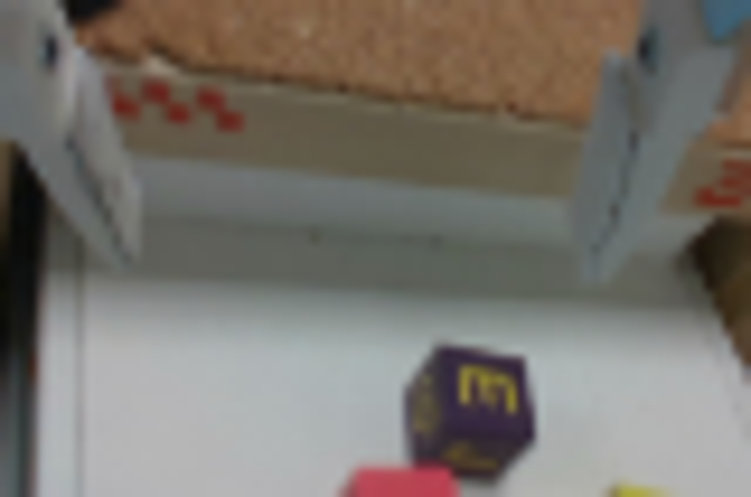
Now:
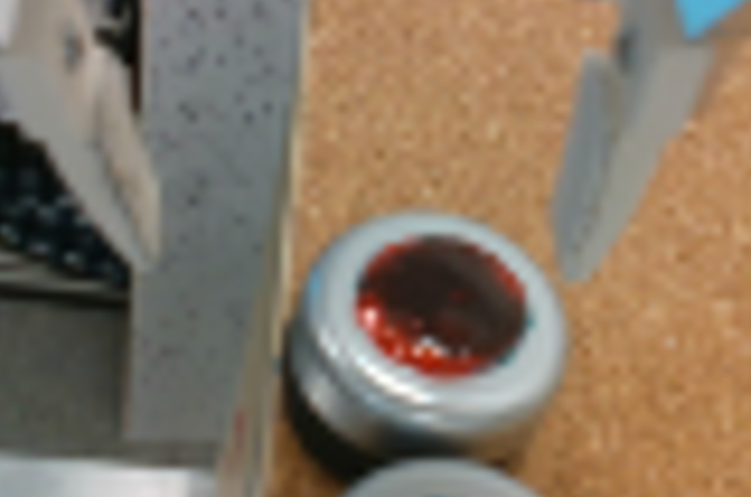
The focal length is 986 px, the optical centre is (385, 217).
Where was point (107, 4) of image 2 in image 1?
out of view
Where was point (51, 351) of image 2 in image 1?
out of view
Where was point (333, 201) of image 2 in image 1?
out of view
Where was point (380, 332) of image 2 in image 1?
out of view
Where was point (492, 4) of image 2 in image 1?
out of view
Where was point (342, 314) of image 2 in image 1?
out of view
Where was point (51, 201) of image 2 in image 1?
out of view
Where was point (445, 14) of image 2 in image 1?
out of view
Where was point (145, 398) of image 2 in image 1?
out of view
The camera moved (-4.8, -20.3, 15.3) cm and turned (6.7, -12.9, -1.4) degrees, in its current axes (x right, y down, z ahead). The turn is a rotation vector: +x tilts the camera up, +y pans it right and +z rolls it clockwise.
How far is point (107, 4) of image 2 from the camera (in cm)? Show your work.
In image 1: out of view, so can't triangulate
Depth ≈ 152.5 cm
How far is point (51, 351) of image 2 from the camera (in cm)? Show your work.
In image 1: out of view, so can't triangulate
Depth ≈ 181.0 cm
